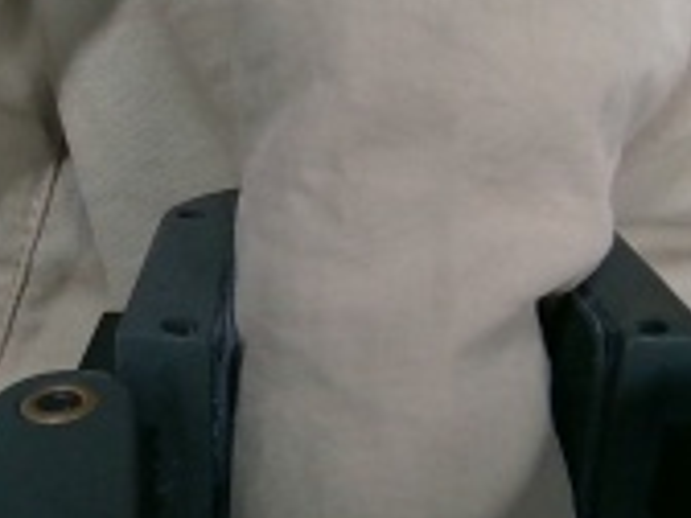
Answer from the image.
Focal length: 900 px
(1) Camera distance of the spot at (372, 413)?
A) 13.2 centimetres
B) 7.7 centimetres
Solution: B
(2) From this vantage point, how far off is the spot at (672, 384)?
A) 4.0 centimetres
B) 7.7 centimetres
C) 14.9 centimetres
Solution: B
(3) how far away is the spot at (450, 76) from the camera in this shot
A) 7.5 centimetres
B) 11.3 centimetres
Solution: A
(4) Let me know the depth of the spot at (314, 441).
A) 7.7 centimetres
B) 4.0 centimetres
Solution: A
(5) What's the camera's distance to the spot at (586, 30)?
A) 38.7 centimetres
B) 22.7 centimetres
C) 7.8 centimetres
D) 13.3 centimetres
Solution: C
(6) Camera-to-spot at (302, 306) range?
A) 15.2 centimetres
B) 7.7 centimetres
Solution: B
